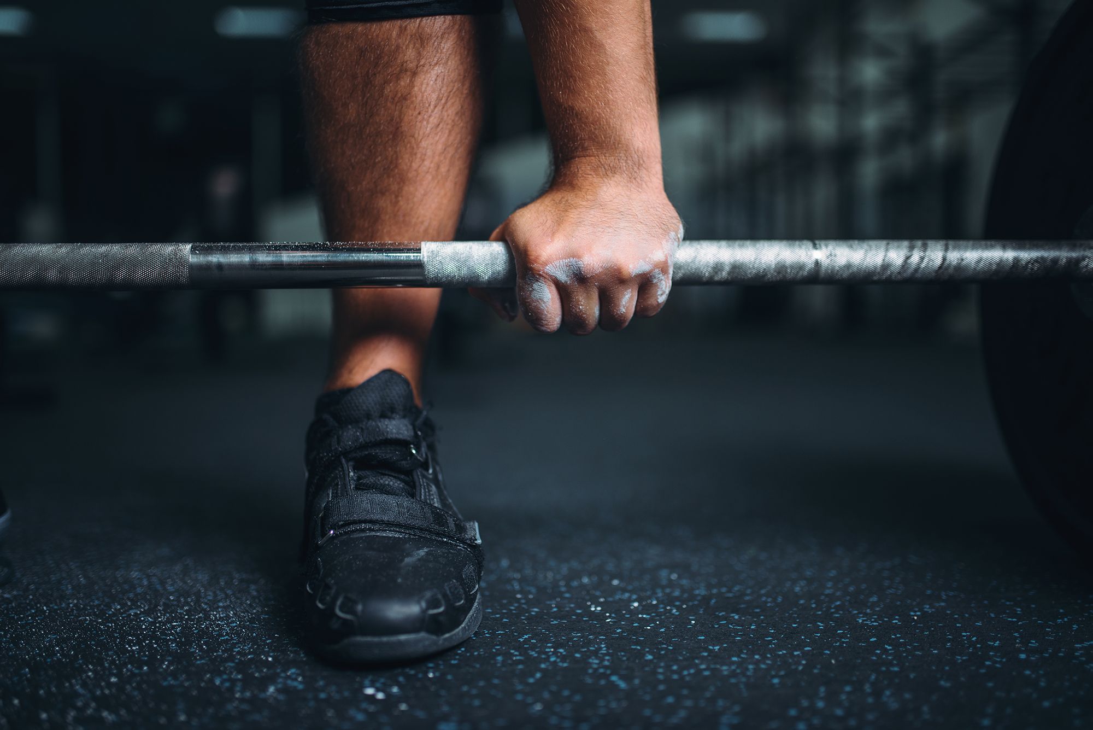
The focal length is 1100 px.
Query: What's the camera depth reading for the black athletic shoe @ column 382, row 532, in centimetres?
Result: 70.0 cm from the camera.
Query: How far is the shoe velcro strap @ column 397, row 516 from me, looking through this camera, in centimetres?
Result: Estimated at 71.4 cm.
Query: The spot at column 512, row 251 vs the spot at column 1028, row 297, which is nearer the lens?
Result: The spot at column 512, row 251 is in front.
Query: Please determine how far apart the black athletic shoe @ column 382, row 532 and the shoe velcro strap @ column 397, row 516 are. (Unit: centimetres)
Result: About 1.8 cm apart.
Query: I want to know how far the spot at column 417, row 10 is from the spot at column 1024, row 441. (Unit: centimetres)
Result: About 55.9 cm, straight-line.
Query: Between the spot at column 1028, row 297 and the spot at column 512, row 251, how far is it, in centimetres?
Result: My estimate is 40.9 cm.
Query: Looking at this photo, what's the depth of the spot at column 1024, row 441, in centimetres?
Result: The camera is 83.2 cm from the spot at column 1024, row 441.
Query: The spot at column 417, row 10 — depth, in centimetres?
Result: Its depth is about 81.6 cm.
